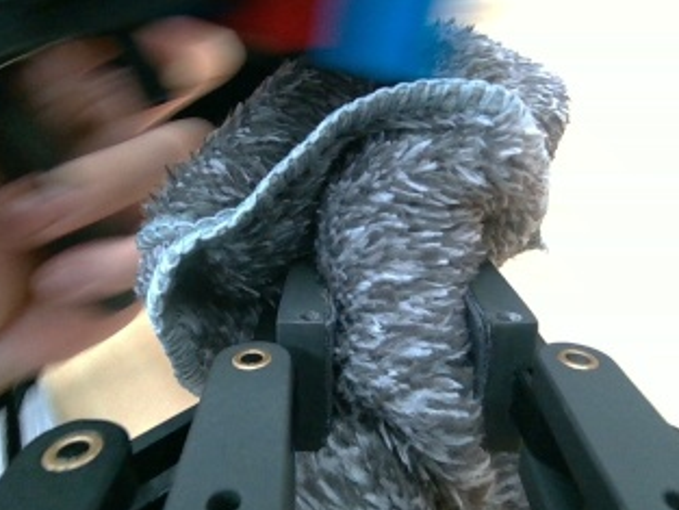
* **the point at x=447, y=233 camera depth:** 0.08 meters.
* **depth of the point at x=263, y=402:** 0.06 meters.
* **estimated depth of the cloth at x=400, y=244:** 0.08 meters.
* **the point at x=391, y=472 depth:** 0.08 meters.
* **the point at x=248, y=116 distance from lens:** 0.10 meters.
